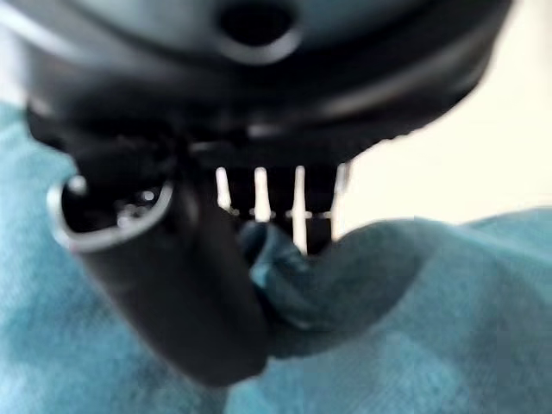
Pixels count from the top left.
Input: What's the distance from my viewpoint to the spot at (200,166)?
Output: approx. 7 cm
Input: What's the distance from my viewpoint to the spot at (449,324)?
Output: approx. 11 cm
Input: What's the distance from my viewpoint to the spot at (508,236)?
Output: approx. 12 cm
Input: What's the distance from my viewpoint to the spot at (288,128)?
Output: approx. 6 cm
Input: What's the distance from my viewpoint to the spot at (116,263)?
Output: approx. 7 cm
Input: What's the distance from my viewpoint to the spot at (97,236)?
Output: approx. 6 cm
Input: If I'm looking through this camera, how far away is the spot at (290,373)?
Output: approx. 11 cm
